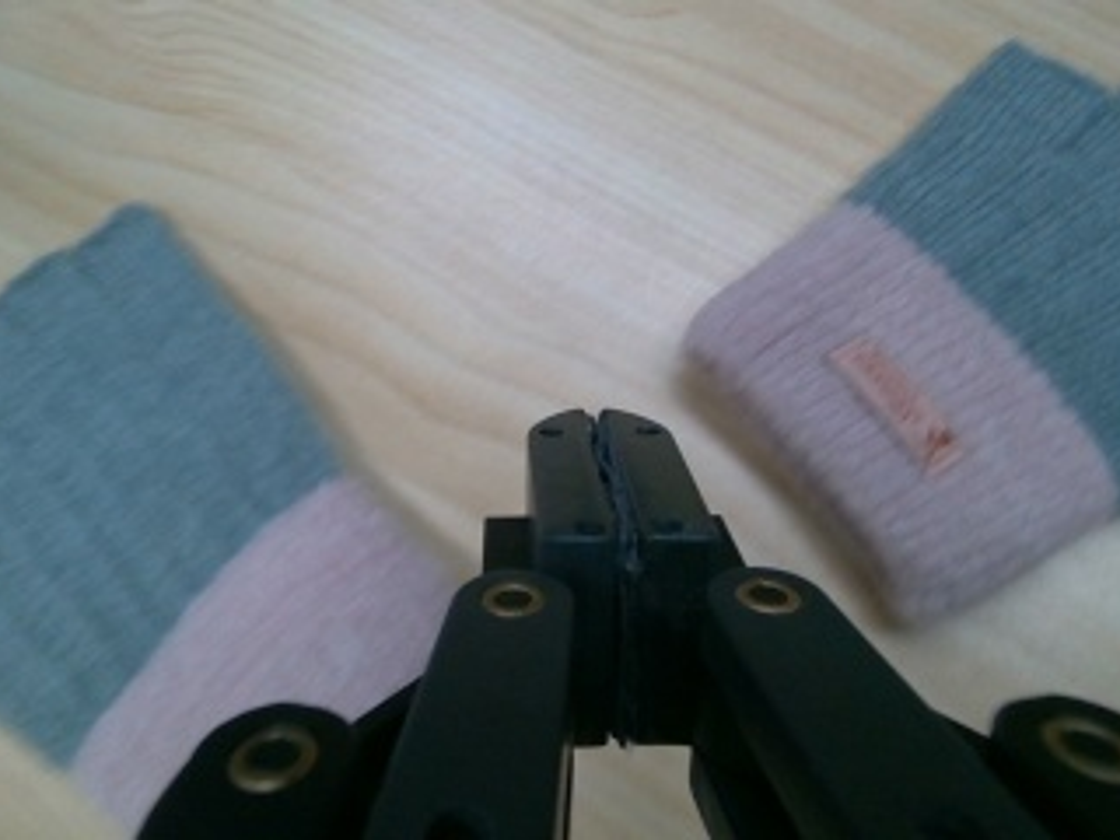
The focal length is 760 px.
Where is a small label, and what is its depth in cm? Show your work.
Position in the image: (869, 372)
Edges: (848, 343), (950, 463)
Apparent size = sqrt((950 - 848)^2 + (463 - 343)^2) = 157 px
Real size: about 3.4 cm
Distance = focal length * real size / apparent size = 760 * 3.4 / 157 = 16.5 cm
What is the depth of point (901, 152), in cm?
18.6
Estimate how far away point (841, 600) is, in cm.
16.1
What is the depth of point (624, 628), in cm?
7.9
